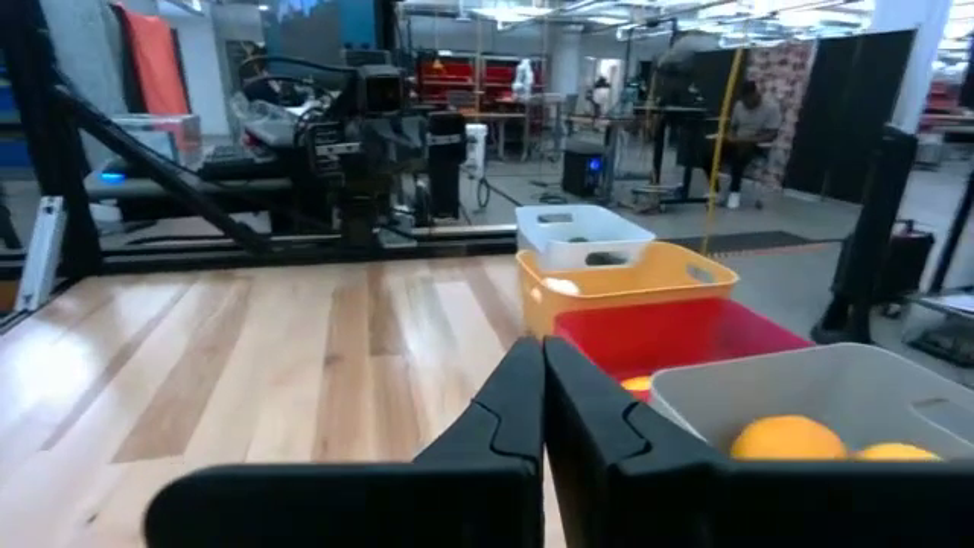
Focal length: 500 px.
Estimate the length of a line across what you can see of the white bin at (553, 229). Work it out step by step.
True size ≈ 18.3 cm
Edges: (518, 238), (654, 233)
Apparent size = √((654 − 518)² + (238 − 233)²) = 136 px
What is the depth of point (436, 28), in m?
4.74
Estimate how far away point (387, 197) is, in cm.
73.1
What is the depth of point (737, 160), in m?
5.38
